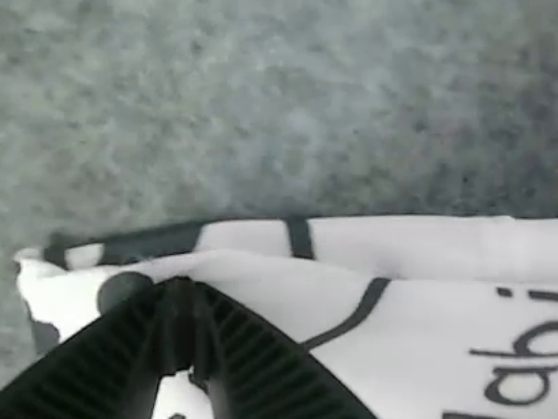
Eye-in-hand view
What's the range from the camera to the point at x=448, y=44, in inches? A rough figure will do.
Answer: Around 5 inches
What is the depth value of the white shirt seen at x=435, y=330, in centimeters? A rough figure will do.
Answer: Around 12 centimeters
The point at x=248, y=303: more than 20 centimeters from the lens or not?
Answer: No
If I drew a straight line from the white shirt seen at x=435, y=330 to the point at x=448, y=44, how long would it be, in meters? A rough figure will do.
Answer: Around 0.06 meters
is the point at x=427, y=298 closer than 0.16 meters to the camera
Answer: Yes
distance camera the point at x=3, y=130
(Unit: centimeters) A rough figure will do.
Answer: Around 11 centimeters
